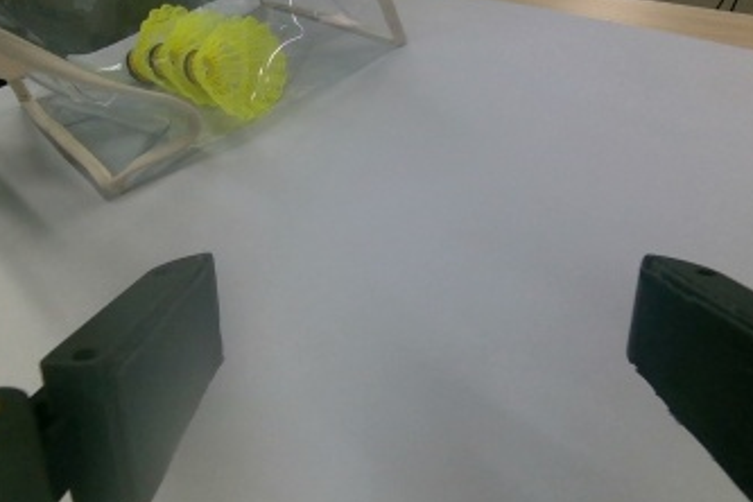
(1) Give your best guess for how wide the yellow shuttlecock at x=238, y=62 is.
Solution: around 2.3 in
